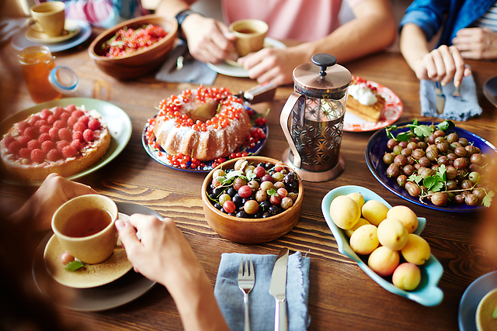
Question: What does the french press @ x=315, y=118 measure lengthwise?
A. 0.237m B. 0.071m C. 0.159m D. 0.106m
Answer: A

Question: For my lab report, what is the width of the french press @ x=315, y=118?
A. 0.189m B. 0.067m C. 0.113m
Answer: C

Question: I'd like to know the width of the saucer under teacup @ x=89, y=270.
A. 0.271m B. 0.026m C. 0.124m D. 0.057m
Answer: C

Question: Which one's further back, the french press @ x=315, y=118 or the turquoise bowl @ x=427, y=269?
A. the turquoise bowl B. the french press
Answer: B

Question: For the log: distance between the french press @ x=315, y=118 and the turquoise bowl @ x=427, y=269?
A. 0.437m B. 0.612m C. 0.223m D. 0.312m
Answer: D

